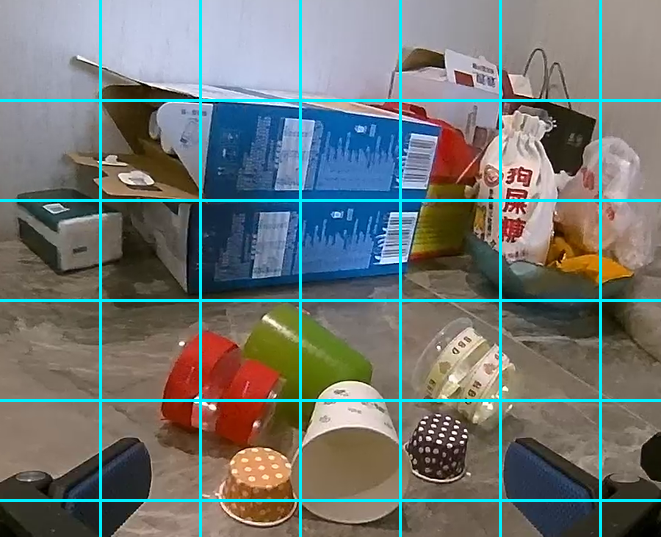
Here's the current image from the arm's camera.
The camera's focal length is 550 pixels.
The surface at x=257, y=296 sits 23 inches from the camera.
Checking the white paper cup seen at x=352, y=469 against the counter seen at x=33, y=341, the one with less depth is the white paper cup.
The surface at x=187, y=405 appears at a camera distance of 13 inches.
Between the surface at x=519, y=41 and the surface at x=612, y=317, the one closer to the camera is the surface at x=612, y=317.
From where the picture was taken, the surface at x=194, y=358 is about 14 inches away.
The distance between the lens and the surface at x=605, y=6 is 37 inches.
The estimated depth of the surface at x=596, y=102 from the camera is 40 inches.
